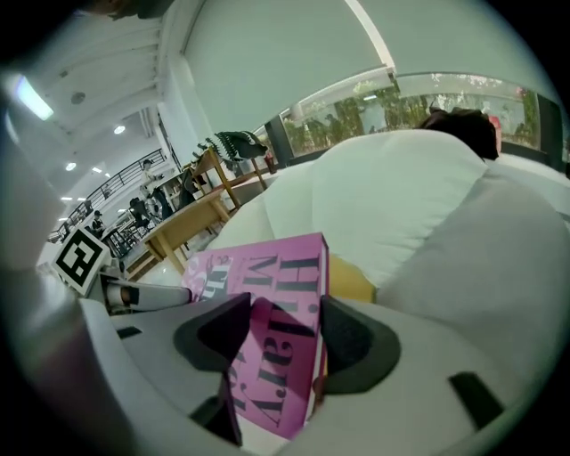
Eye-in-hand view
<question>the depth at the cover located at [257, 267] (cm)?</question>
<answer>11.4cm.</answer>
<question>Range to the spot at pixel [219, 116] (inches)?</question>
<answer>42.0in.</answer>
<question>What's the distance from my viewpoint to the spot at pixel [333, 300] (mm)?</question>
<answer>79mm.</answer>
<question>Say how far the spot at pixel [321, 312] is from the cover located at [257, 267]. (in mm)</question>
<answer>63mm.</answer>
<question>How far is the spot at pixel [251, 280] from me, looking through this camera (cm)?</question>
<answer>11.1cm.</answer>
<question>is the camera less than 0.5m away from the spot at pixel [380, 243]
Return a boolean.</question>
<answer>True</answer>
